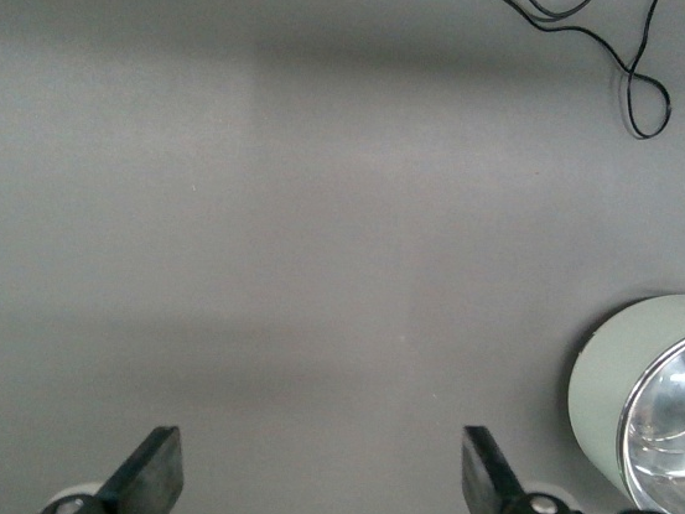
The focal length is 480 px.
i need the depth for point [629, 198]
Round it. -> 56 cm
i need the depth for point [494, 392]
Round it. -> 59 cm
i need the depth for point [564, 390]
Round it. -> 59 cm
i need the depth for point [238, 299]
Round it. -> 58 cm
